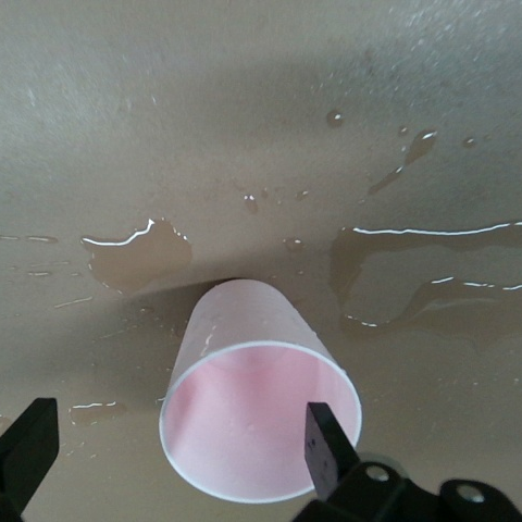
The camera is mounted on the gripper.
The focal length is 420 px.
Centering the tool tip on the pink cup calls for a sideways translation of 3.5 cm to the right.
In this image, the depth of the pink cup is roughly 24.1 cm.
